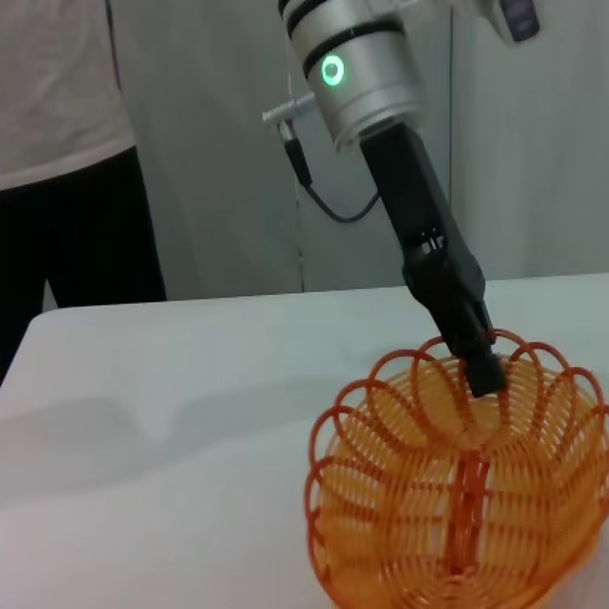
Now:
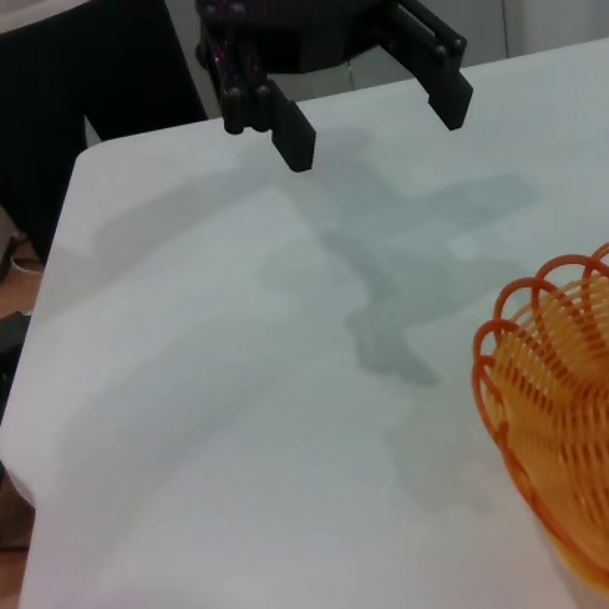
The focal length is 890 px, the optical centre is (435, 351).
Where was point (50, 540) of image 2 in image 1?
out of view
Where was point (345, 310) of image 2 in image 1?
[270, 499]
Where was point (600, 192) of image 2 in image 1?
hidden
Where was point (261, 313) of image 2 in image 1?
[190, 493]
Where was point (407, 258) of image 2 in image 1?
hidden
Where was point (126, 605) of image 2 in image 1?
out of view
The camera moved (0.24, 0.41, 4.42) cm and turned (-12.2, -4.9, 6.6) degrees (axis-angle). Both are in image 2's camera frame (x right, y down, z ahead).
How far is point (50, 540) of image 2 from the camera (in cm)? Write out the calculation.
Match in image 1: out of view, so can't triangulate
Depth ≈ 35.1 cm
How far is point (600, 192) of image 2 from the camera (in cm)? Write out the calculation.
Match in image 1: hidden, so can't triangulate
Depth ≈ 54.7 cm
